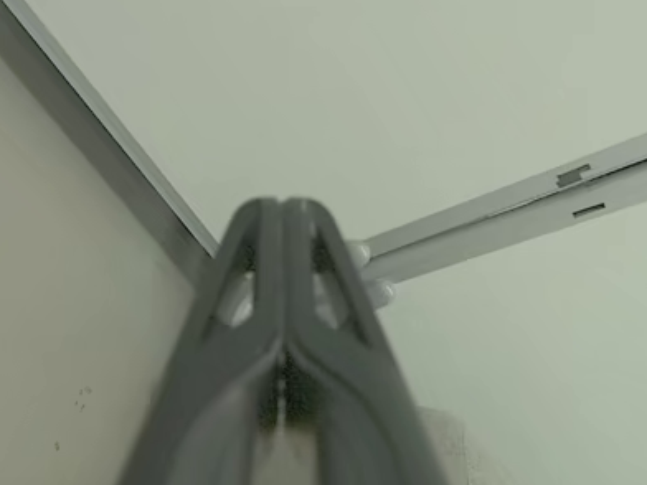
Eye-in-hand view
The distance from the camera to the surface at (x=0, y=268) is 733 millimetres.
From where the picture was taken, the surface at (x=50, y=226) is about 813 millimetres away.
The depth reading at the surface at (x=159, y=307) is 945 millimetres.
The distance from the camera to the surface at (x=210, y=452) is 72 millimetres.
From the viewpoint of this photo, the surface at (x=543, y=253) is 948 millimetres away.
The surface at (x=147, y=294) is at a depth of 932 millimetres.
